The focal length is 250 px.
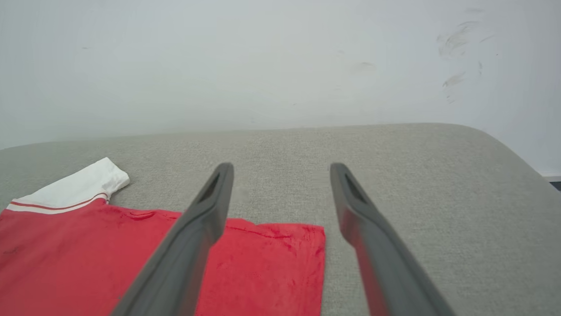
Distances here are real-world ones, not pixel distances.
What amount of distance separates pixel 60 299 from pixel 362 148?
0.403m

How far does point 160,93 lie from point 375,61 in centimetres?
52.4

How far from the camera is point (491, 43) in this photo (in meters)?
0.501

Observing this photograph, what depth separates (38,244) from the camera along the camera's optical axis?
10.84 inches

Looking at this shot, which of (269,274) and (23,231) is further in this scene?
(23,231)

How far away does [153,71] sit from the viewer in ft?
1.919

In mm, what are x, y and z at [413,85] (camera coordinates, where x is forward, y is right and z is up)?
(565, 308, 169)

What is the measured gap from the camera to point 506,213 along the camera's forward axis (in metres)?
0.268

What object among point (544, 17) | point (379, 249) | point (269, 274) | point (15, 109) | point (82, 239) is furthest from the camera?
point (15, 109)

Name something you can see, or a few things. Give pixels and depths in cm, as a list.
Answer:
- garment [85, 263]: 25.1 cm

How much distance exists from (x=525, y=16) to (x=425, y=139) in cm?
36.9

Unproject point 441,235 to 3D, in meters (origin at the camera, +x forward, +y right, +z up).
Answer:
(0.249, 0.165, -0.080)

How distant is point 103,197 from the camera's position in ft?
1.031

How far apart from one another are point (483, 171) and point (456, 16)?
34.9 centimetres

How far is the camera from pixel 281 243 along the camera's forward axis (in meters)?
0.250

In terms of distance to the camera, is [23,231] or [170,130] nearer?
[23,231]

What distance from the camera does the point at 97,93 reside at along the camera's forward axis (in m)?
0.629

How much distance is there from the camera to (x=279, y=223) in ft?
0.857
